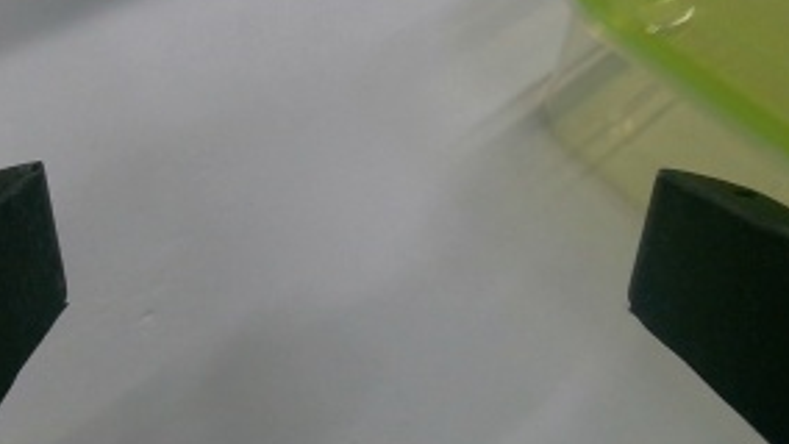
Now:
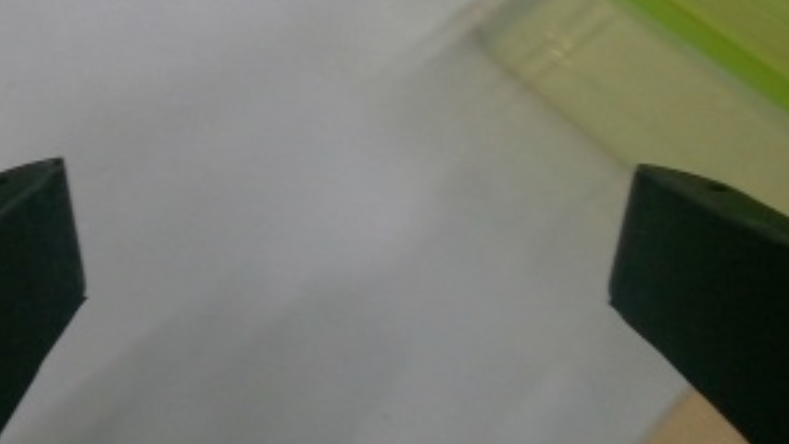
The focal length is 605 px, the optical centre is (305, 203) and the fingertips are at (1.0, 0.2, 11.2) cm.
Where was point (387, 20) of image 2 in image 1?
[452, 98]
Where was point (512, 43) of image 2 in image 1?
[576, 124]
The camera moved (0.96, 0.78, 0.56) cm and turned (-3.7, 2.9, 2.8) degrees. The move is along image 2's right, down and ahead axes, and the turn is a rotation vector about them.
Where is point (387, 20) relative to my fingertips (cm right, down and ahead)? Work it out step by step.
Same point in image 1: (452, 98)
Lens distortion: small
Corrected for the turn = (452, 98) rotated by (3.7, -2.9, -2.8) degrees = (415, 52)
Parallax in y = 52 - 20 = 32 px
Pixels from centre = 52 - 203 = -151 px
Depth = (focal length * move down - pixels from centre * move ahead) / parallax = (605 * 0.78 - (-151) * 0.56) / 32 = (471.9 - (-84.56)) / 32 = 556.46 / 32 = 17.4 cm
Right of the camera = (x - centre x) * depth / focal length = (387 - 305) * 17.4 / 605 = 2.4 cm
Down from the camera = (y - centre y) * depth / focal length = (20 - 203) * 17.4 / 605 = -5.3 cm
Offset = (right, down, depth) - fingertips = (2.4, -5.3, 17.4) - (1.0, 0.2, 11.2) = (1.4, -5.5, 6.2) cm
Between the fingers? no
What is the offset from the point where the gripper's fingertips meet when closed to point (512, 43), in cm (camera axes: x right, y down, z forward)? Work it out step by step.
Same point in image 1: (576, 124)
Lens distortion: small
Corrected for the turn = (576, 124) rotated by (3.7, -2.9, -2.8) degrees = (538, 74)
Parallax in y = 74 - 43 = 31 px
Pixels from centre = 74 - 203 = -129 px
Depth = (focal length * move down - pixels from centre * move ahead) / parallax = (605 * 0.78 - (-129) * 0.56) / 31 = (471.9 - (-72.24)) / 31 = 544.14 / 31 = 17.6 cm
Right of the camera = (x - centre x) * depth / focal length = (512 - 305) * 17.6 / 605 = 6.0 cm
Down from the camera = (y - centre y) * depth / focal length = (43 - 203) * 17.6 / 605 = -4.7 cm
Offset = (right, down, depth) - fingertips = (6.0, -4.7, 17.6) - (1.0, 0.2, 11.2) = (5.0, -4.9, 6.4) cm
Between the fingers? no
